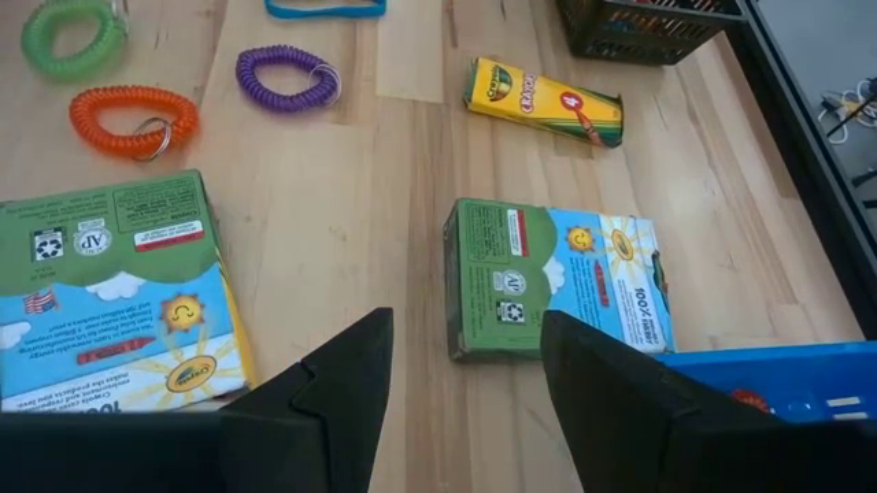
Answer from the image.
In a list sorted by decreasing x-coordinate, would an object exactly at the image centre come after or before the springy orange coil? Before.
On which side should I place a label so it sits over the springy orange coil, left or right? Left.
